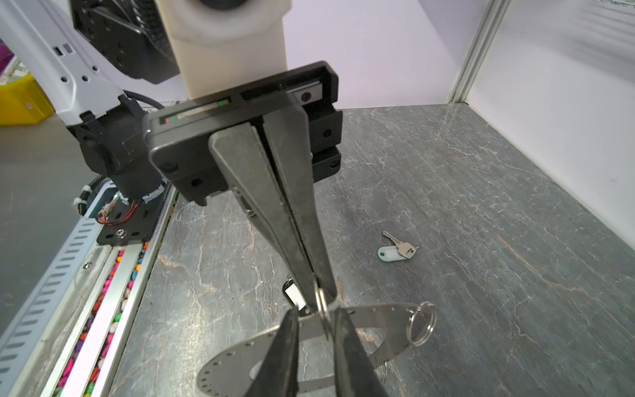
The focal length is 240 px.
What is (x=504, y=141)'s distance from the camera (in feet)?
1.807

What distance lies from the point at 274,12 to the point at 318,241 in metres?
0.077

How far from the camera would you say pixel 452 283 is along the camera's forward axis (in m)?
0.327

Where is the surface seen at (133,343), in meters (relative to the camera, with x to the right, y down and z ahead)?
(-0.204, 0.150, 0.271)

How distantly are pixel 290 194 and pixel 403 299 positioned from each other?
27.1 centimetres

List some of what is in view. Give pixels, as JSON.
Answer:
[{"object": "yellow bin", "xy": [7, 99]}]

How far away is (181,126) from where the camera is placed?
0.107m

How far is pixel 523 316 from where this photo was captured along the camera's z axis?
30.2 centimetres

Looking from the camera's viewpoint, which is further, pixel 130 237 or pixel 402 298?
pixel 130 237

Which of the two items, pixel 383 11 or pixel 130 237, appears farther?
pixel 383 11

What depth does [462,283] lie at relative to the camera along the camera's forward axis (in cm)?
32.7

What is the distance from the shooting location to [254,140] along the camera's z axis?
105 millimetres

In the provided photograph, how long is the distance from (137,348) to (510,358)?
1.342 feet

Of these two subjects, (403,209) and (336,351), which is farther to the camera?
(403,209)

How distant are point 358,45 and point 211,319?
0.622 m

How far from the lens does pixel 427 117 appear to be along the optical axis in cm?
61.3

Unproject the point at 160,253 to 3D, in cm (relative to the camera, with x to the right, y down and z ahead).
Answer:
(-22.4, 7.2, 34.3)

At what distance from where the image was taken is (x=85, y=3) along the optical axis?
6.58 inches
